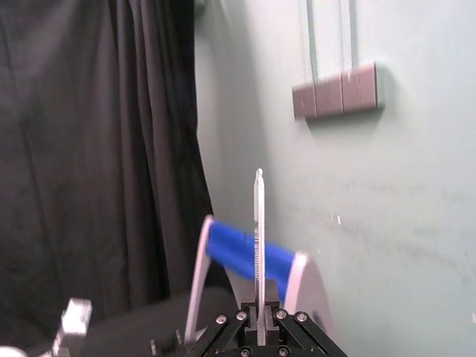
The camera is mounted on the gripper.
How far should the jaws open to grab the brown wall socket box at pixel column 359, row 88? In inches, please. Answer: Approx. 3.6 in.
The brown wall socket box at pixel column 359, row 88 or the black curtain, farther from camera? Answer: The black curtain.
